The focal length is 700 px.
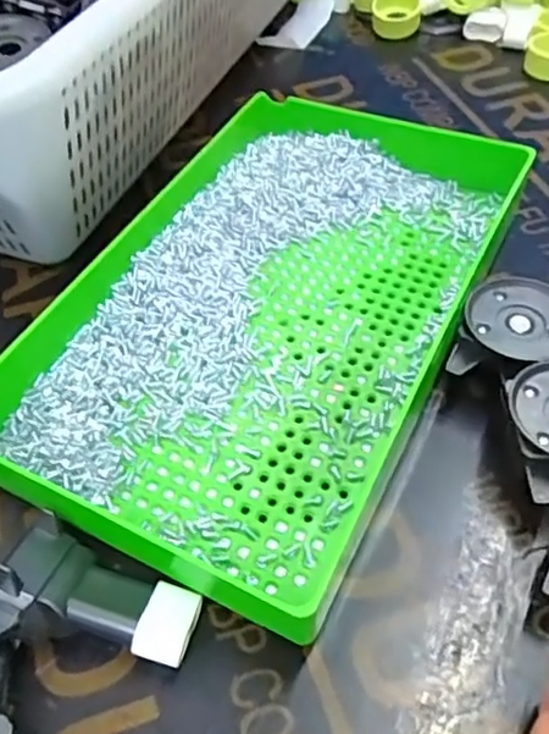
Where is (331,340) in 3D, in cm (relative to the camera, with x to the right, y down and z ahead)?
(2.4, -1.1, 29.2)

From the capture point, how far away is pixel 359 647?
22.7 cm

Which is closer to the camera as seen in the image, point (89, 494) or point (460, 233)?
point (89, 494)

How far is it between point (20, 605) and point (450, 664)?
0.134 metres

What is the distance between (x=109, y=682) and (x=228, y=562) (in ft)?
0.172

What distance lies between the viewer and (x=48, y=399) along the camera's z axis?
0.273 meters

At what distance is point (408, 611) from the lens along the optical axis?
233 millimetres

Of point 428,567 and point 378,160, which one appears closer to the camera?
point 428,567

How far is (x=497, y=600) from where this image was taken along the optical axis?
23.5cm

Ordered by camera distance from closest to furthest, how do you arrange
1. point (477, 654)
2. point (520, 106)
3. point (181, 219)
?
point (477, 654), point (181, 219), point (520, 106)

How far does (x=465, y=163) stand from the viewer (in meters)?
0.344

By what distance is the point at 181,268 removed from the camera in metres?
0.311

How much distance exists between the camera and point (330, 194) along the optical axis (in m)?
0.342

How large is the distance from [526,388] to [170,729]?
0.166 meters

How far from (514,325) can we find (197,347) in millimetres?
128

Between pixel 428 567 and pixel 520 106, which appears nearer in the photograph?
pixel 428 567

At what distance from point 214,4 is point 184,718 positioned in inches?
14.06

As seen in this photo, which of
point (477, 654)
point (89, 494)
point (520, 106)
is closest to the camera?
point (477, 654)

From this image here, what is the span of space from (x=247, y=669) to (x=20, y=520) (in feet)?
0.341

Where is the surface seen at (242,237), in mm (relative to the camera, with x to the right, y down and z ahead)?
(-15, -61, 327)

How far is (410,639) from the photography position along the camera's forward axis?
228 millimetres

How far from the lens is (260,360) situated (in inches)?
11.22

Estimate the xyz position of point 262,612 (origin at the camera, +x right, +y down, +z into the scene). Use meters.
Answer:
(-0.004, 0.077, 0.223)
